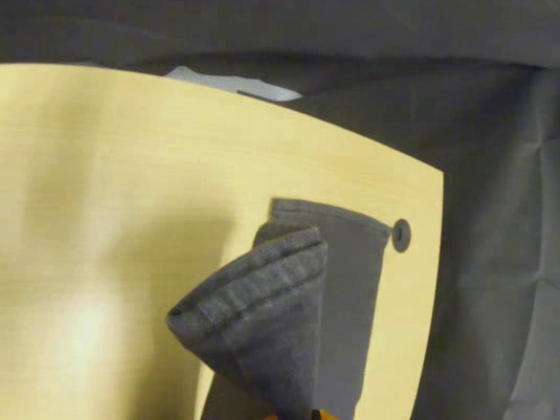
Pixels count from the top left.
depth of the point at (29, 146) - 10 in
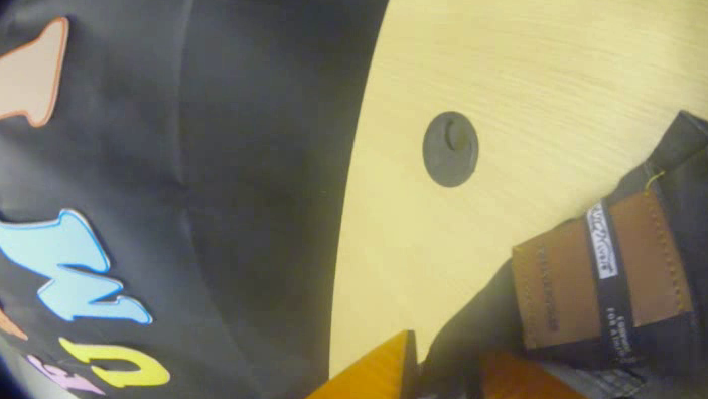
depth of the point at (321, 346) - 35 in
